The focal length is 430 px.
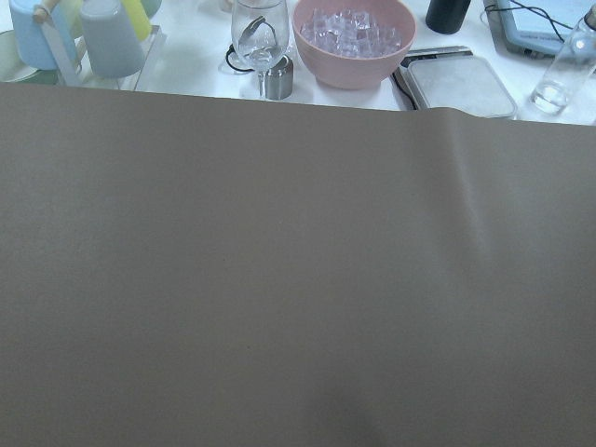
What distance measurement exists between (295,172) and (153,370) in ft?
0.836

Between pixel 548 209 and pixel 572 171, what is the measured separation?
0.238 ft

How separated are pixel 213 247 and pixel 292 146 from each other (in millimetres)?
162

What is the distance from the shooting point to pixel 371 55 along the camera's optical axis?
69.1 centimetres

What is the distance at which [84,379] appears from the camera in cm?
36.3

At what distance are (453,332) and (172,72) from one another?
24.03 inches

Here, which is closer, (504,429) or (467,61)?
(504,429)

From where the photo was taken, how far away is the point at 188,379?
36.8 centimetres

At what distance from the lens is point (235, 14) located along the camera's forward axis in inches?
21.14

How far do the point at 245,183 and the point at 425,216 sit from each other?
0.201 meters

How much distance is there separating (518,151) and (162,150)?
0.430 m

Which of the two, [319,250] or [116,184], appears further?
[116,184]

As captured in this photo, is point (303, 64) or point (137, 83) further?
point (303, 64)

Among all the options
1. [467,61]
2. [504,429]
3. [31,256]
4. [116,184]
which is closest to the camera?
[504,429]

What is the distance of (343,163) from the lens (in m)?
0.509

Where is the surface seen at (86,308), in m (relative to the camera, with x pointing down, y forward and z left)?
(0.076, 0.398, 0.195)

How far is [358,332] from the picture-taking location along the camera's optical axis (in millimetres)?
397

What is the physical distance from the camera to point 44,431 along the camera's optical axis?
1.116 feet

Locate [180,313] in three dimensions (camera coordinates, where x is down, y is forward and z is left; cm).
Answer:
(8.1, 40.0, 10.9)

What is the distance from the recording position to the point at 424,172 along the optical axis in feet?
1.660

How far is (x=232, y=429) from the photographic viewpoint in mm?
348

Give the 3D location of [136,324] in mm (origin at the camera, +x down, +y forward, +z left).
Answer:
(89, 392, 147)

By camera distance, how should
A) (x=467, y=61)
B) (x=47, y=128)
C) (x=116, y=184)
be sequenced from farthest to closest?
(x=467, y=61) > (x=47, y=128) > (x=116, y=184)
